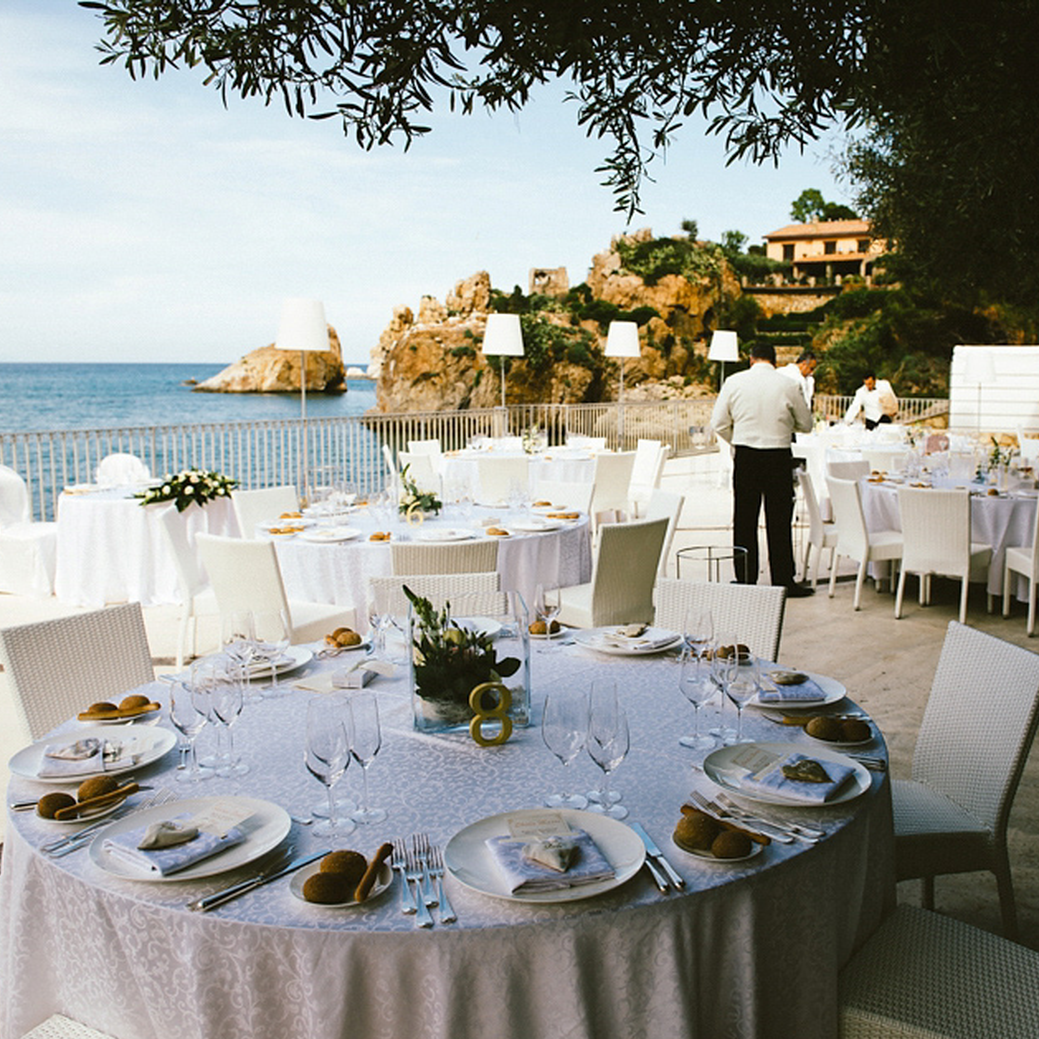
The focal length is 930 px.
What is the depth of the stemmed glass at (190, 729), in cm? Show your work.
Opposite edges: (177, 678), (205, 777)
Physical size parallel to the image plane ≈ 21.1 cm
Size in pixels = sqrt((205 - 177)^2 + (777 - 678)^2) = 103 px
Depth = focal length * physical size / size in pixels = 930 * 21.1 / 103 = 190.5 cm
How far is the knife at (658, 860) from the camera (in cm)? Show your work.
Opposite edges: (630, 824), (682, 891)
Physical size parallel to the image plane ≈ 14.5 cm
Size in pixels = sqrt((682 - 630)^2 + (891 - 824)^2) = 85 px
Depth = focal length * physical size / size in pixels = 930 * 14.5 / 85 = 158.6 cm
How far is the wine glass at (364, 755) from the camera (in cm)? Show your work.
Opposite edges: (362, 693), (369, 823)
Physical size parallel to the image plane ≈ 24.3 cm
Size in pixels = sqrt((369 - 362)^2 + (823 - 693)^2) = 130 px
Depth = focal length * physical size / size in pixels = 930 * 24.3 / 130 = 173.8 cm
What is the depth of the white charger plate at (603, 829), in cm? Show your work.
Opposite edges: (444, 855), (646, 855)
Physical size parallel to the image plane ≈ 34.4 cm
Size in pixels = 646 - 444 = 202 px
Depth = focal length * physical size / size in pixels = 930 * 34.4 / 202 = 158.4 cm
